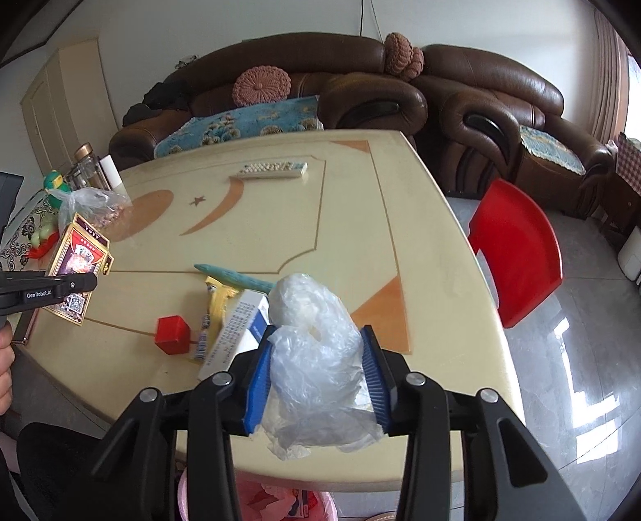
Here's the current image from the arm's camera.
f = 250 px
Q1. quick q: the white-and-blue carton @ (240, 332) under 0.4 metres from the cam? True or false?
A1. true

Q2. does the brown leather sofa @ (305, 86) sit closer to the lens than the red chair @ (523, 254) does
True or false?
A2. false

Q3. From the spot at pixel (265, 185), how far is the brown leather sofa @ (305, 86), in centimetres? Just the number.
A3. 125.4

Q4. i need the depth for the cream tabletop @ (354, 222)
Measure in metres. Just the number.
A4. 0.357

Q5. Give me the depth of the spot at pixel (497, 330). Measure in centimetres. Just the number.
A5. 21.6

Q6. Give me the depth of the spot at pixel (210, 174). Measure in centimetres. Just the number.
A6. 53.9

